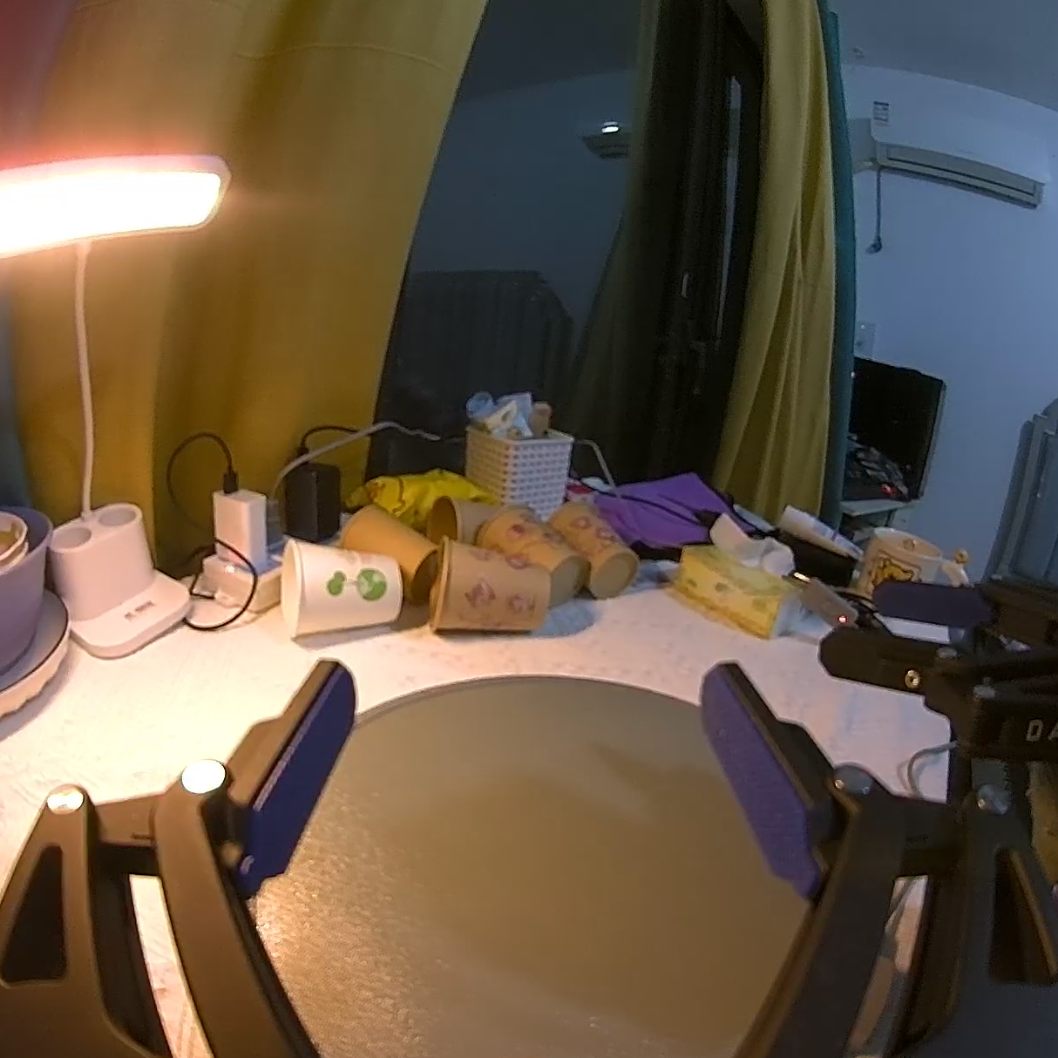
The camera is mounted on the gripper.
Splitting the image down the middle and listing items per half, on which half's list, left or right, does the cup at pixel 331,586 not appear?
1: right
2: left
1
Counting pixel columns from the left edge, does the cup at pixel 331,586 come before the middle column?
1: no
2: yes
2
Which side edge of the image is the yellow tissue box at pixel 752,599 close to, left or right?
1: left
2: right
2
